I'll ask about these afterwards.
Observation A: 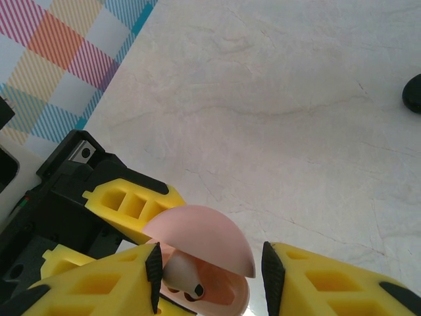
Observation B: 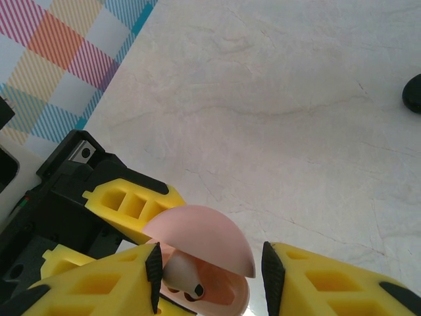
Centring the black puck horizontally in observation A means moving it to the left.
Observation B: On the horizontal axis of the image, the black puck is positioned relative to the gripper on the right.
